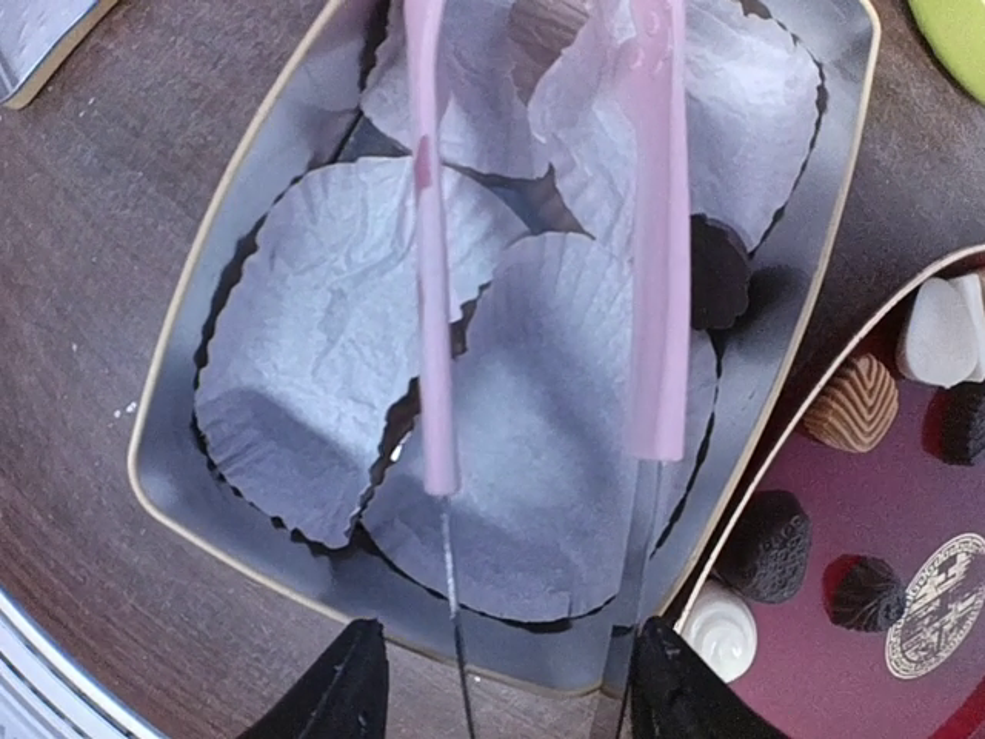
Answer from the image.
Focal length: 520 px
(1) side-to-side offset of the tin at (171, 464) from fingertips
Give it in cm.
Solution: 7.7 centimeters left
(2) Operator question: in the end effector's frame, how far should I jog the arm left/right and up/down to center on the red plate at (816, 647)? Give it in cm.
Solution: 11.5 centimeters right, 6.8 centimeters down
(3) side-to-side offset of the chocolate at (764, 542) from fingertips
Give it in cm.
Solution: 7.4 centimeters right
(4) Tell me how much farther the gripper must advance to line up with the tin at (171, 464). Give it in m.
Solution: 0.022 meters
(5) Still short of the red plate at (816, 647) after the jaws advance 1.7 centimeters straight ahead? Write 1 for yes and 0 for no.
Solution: 1
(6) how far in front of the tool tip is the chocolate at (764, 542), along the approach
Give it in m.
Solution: 0.037 meters
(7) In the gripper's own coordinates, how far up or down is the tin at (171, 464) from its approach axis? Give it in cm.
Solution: 2.5 centimeters up
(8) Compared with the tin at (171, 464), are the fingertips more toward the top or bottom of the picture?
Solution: bottom
